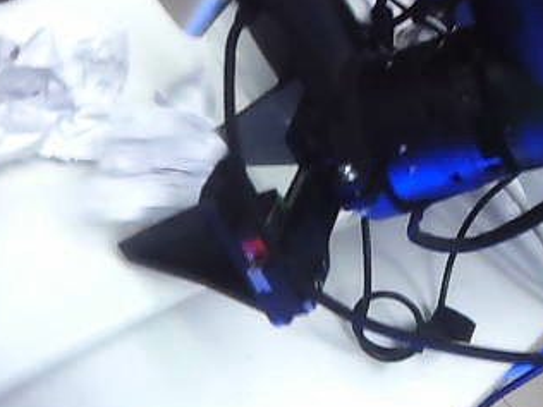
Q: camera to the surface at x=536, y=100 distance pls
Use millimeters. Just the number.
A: 258
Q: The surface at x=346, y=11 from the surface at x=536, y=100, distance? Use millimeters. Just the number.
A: 76
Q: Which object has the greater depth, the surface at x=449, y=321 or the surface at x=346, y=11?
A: surface at x=449, y=321
